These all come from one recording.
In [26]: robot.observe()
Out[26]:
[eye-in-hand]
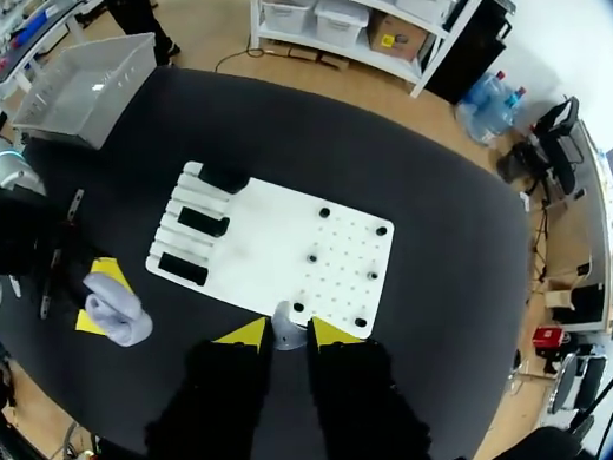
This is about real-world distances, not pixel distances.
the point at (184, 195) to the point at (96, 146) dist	21.0 centimetres
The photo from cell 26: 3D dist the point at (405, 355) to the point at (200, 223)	31.9 centimetres
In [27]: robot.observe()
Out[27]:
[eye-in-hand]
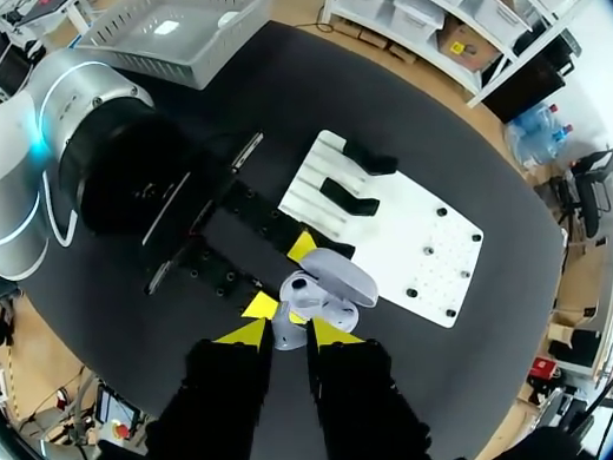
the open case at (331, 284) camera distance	13.2 centimetres
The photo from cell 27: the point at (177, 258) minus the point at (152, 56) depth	-8.9 centimetres
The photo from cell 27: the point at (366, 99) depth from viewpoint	33.4 centimetres
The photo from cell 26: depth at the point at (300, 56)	135.9 centimetres
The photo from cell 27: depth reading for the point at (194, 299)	26.8 centimetres
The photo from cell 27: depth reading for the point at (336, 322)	13.5 centimetres
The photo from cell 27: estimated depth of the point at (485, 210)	33.8 centimetres
